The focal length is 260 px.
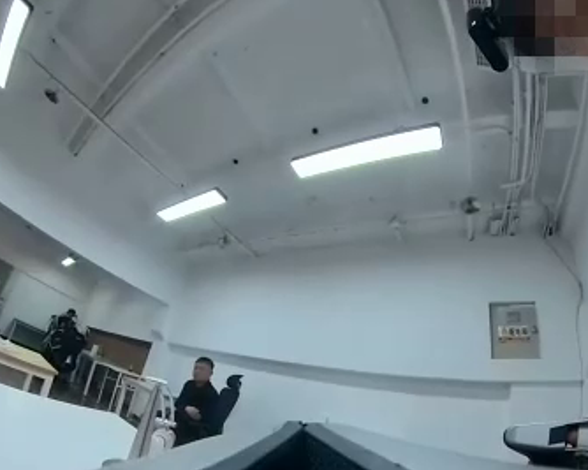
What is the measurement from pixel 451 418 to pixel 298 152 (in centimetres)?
305.1

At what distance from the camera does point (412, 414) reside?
6.457 ft

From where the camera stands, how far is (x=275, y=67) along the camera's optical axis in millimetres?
2266

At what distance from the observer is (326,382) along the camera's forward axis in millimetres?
2563

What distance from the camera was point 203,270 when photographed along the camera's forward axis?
4744 millimetres

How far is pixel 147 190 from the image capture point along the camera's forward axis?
12.963ft

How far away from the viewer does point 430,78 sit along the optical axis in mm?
1952

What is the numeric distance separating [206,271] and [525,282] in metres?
4.659

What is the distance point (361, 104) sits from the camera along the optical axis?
231.8cm

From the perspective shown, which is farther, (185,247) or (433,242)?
(185,247)

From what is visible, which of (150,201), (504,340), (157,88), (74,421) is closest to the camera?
(74,421)

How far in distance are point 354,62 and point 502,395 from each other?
3139 mm

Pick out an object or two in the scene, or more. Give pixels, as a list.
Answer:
- table (37, 439)

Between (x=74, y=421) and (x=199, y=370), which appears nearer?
(x=74, y=421)

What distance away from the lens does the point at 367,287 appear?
116.00 inches

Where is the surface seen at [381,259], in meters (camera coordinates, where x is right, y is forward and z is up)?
(1.043, 3.074, -0.274)

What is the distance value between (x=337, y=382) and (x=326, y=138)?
2.559 m

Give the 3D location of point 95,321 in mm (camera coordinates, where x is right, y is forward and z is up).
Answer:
(-5096, 5605, -1987)
